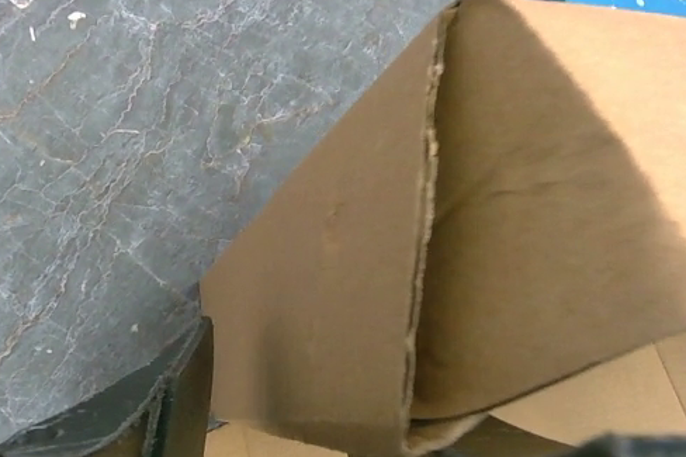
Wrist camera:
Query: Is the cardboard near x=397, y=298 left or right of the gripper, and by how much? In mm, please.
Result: 19 mm to the right
